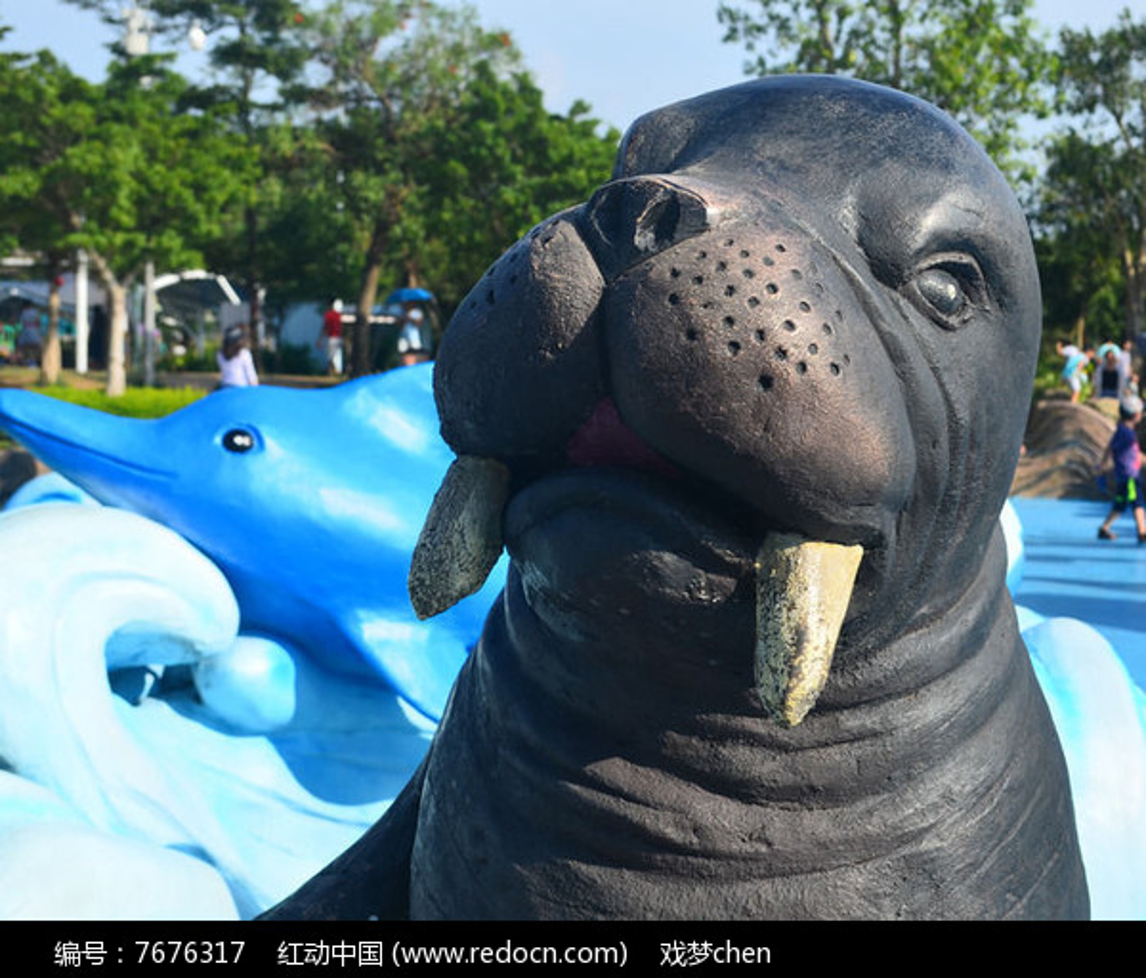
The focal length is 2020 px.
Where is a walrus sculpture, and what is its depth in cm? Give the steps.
Pixel: (740, 541)
Opposite edges: (665, 914), (831, 83)
Apparent size = √((831 - 665)² + (914 - 83)²) = 847 px
Physical size ≈ 105.0 cm
Depth = focal length · physical size / apparent size = 2020 · 105.0 / 847 = 250.4 cm
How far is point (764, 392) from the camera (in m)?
2.272
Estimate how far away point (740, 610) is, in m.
2.368
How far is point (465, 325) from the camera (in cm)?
247.8
